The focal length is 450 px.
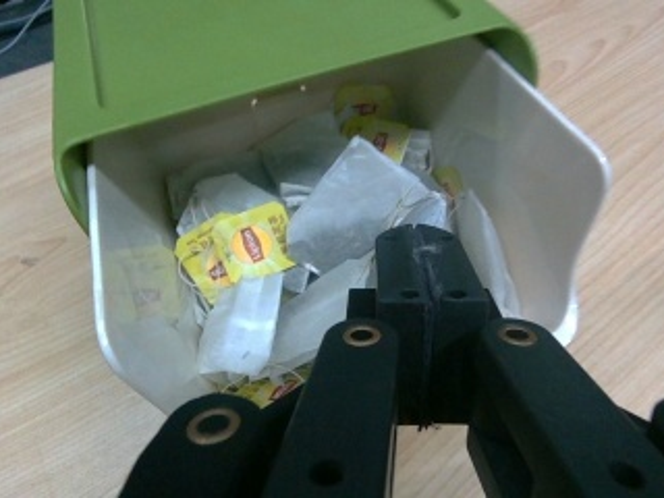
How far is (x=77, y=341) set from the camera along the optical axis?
0.770ft

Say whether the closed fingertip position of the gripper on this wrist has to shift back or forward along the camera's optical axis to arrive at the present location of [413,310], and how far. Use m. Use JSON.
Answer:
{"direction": "back", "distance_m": 0.028}

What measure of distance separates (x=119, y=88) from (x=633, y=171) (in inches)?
11.05

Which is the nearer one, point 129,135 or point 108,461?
point 129,135

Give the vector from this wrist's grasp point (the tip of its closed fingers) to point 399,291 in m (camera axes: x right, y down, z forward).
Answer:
(-0.007, 0.002, -0.024)

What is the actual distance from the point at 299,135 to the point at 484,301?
0.143 meters

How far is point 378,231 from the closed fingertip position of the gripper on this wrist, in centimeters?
7.2

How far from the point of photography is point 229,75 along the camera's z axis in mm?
138

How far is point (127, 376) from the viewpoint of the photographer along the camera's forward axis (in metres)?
0.102

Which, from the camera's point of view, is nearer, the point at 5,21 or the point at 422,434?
the point at 422,434

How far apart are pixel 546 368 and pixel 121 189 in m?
0.133

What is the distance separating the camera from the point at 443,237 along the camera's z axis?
0.406ft

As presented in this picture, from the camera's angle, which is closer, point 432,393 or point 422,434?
point 432,393

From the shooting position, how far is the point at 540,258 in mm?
157

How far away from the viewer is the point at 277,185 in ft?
0.650

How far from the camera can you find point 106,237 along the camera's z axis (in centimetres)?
12.1

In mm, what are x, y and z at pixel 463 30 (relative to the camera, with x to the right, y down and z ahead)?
(42, -70, 139)

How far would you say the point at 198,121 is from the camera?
0.681 ft

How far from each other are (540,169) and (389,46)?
6.3 cm

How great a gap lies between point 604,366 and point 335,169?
6.10 inches

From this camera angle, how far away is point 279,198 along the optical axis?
0.195 metres

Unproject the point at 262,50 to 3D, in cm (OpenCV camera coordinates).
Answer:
(-2.2, -6.3, 14.4)

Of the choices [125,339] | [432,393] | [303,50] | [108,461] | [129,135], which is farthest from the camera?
[108,461]

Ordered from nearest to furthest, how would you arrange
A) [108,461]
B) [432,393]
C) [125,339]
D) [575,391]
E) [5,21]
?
[575,391]
[432,393]
[125,339]
[108,461]
[5,21]

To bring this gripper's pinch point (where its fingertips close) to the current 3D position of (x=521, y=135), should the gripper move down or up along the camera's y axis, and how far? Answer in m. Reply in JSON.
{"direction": "up", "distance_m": 0.045}

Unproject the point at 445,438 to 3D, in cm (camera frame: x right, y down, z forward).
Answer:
(4.9, 8.2, 19.0)
